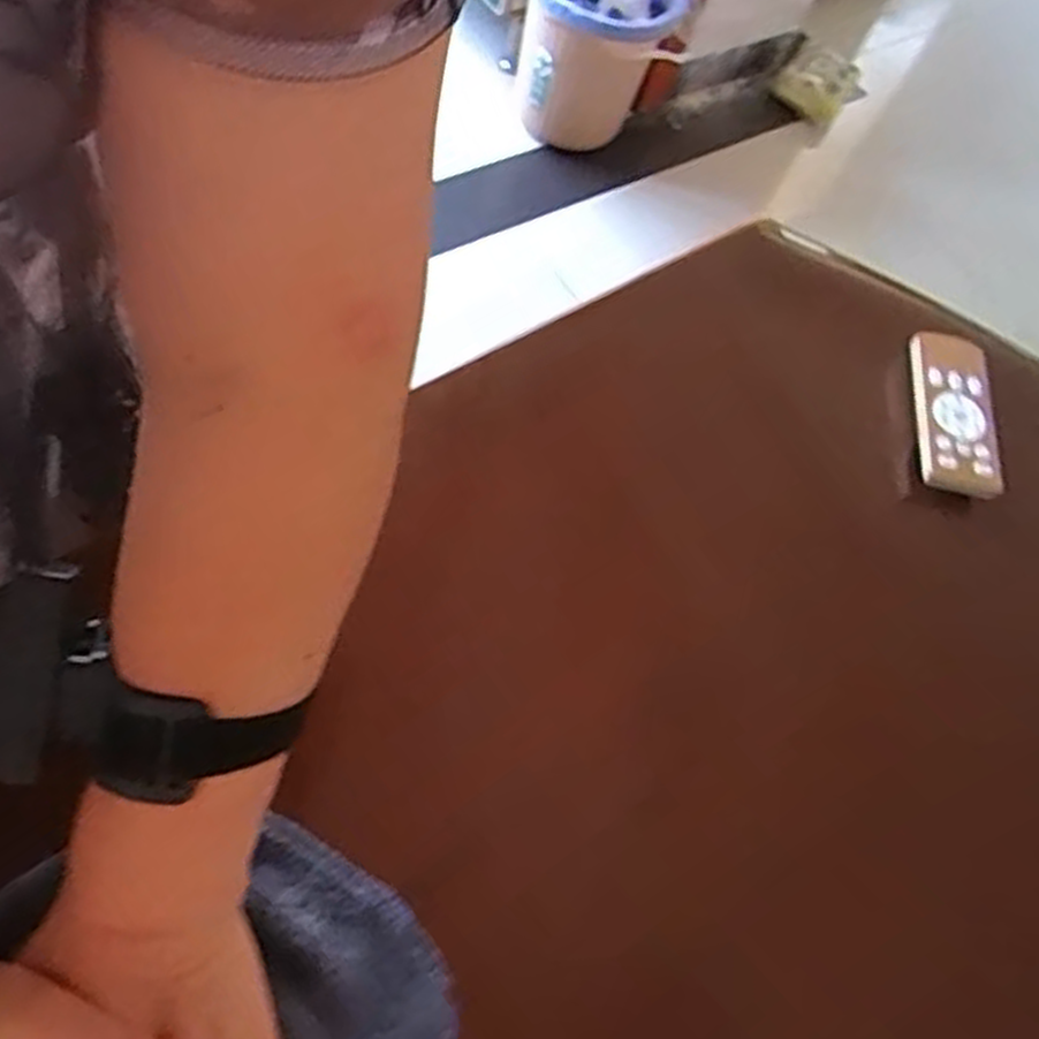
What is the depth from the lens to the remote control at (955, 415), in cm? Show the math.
Edges: (943, 334), (964, 496)
Physical size parallel to the image plane: about 10.0 cm
Size in pixels = sqrt((964 - 943)^2 + (496 - 334)^2) = 163 px
Focal length: about 910 px
Distance from the camera = focal length * physical size / size in pixels = 910 * 10.0 / 163 = 55.8 cm
